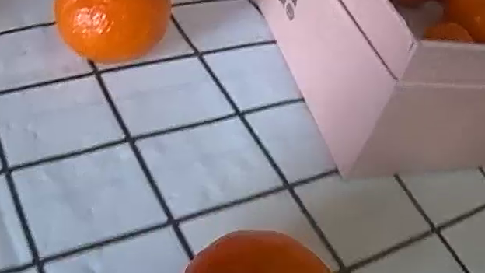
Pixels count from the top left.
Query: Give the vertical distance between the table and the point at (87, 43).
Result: 18 millimeters
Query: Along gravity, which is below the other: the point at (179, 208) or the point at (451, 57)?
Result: the point at (179, 208)
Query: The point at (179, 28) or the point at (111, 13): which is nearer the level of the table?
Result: the point at (179, 28)
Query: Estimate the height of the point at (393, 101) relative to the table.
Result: 43 millimeters
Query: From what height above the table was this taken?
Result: 159 millimeters
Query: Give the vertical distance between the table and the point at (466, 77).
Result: 54 millimeters
